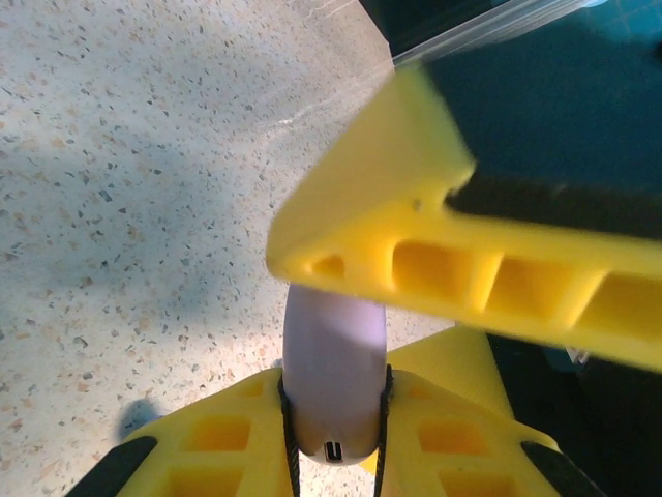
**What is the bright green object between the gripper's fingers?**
The object between the fingers isn't bright green; it's a pale lilac, rounded object.

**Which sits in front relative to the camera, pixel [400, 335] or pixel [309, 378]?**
pixel [309, 378]

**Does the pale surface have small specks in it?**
Yes, it is covered in small brown and grey specks.

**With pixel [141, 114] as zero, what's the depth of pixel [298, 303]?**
-9.1 centimeters

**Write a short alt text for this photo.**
A yellow gripper's fingers around a smooth, rounded object above a pale speckled surface.

